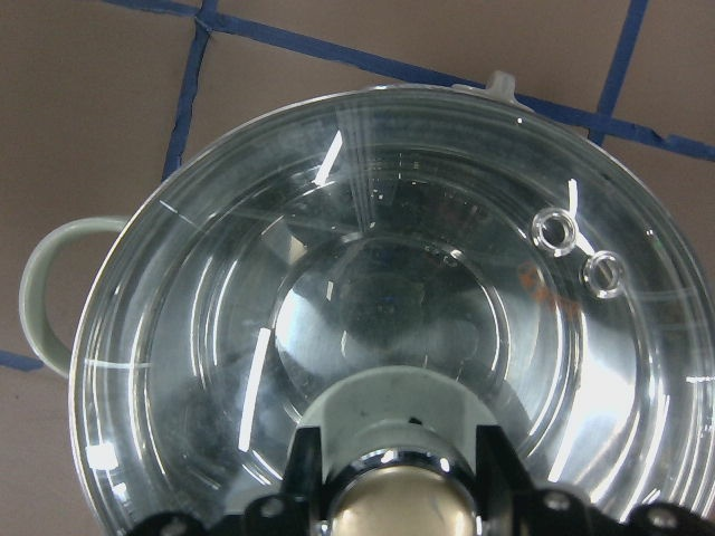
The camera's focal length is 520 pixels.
the point at column 37, row 221 distance from viewpoint (metres): 0.325
the point at column 141, row 76 distance from viewpoint (metres): 0.311
the point at column 280, row 294 distance from viewpoint (metres): 0.230
the point at column 412, row 503 distance from viewpoint (metres): 0.130
